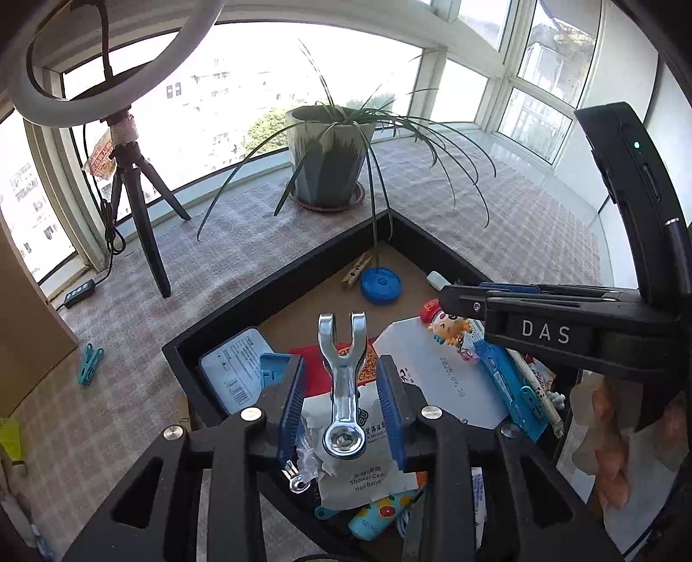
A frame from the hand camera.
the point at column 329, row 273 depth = 31.9 centimeters
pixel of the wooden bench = Not found
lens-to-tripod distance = 20.4 centimeters
